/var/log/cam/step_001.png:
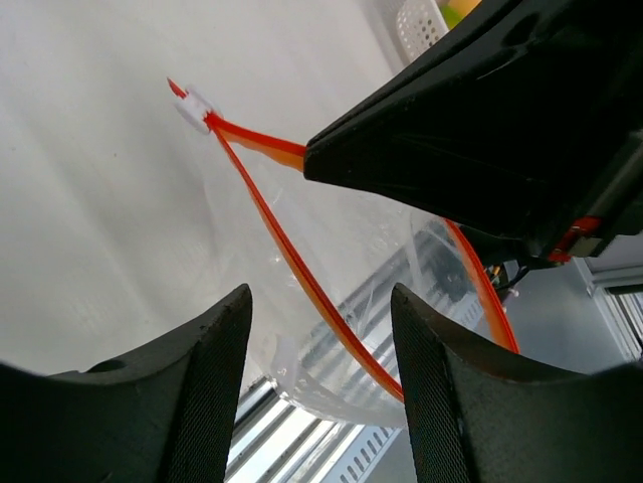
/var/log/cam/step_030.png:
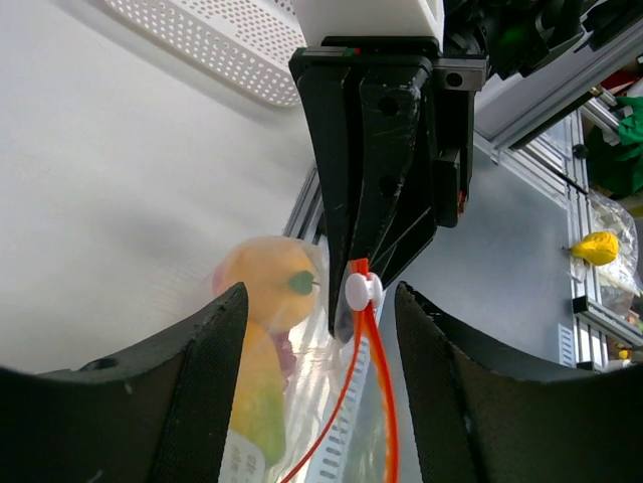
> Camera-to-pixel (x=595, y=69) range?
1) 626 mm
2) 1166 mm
1
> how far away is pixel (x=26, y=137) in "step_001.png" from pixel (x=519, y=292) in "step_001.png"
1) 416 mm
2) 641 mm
2
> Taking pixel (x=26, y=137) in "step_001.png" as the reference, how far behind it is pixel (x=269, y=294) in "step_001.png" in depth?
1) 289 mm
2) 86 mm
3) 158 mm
2
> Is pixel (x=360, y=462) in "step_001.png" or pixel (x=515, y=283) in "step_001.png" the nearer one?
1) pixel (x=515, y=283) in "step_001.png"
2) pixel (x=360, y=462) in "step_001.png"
2
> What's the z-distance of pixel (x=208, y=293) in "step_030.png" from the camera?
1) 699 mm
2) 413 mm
2
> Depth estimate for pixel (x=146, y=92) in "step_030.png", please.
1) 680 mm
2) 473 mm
2
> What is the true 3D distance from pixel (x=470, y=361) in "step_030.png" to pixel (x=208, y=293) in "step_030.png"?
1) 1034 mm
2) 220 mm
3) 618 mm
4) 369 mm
4
